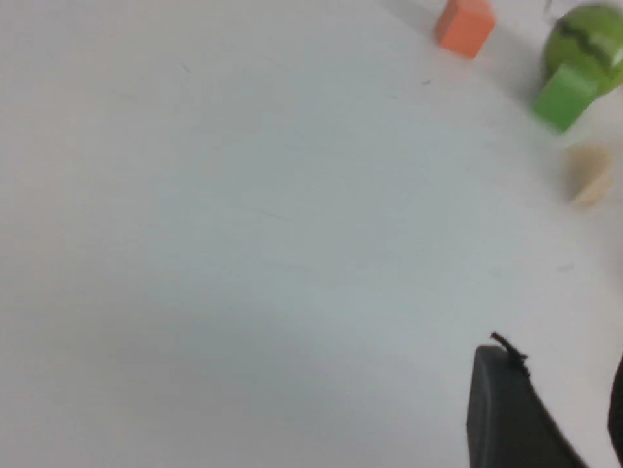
What's the camera's distance to the spot at x=291, y=209? Give it in inches. Number only.
11.7
Checking: how far is the spot at x=317, y=323 from my camera right now? Give it in inches. Number only.
10.1
Seen from the camera, which is farther off, the spot at x=85, y=58 or the spot at x=157, y=340?
spot at x=85, y=58
Estimate how far from the lens the spot at x=422, y=110 is. Give it in inches. Number only.
16.9
Estimate depth: the spot at x=76, y=129. Give it in inches. Number only.
11.0
From the camera, how far is the spot at x=491, y=125? Give it in inches. Number only.
18.1
